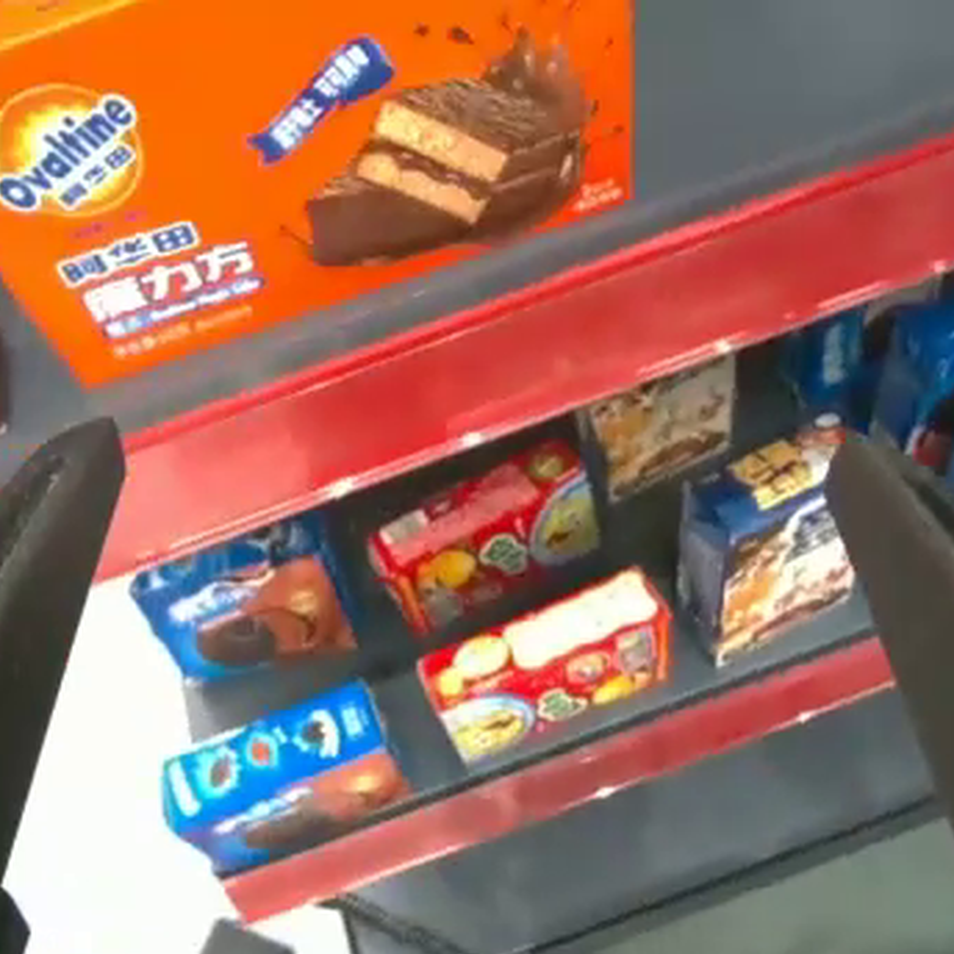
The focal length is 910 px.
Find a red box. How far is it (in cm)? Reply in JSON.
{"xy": [508, 525], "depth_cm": 60.7}
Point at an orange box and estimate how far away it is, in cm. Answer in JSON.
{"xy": [209, 165], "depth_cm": 22.3}
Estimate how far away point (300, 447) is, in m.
0.26
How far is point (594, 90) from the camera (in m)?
0.23
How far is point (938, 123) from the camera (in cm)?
26.8
